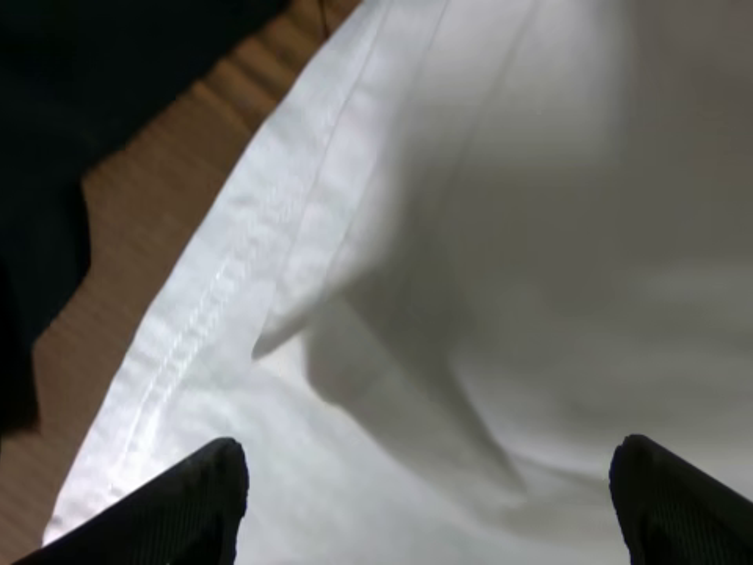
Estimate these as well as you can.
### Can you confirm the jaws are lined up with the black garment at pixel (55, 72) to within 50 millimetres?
no

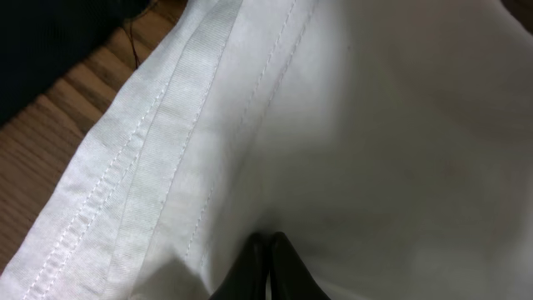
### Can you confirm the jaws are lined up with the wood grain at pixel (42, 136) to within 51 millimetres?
no

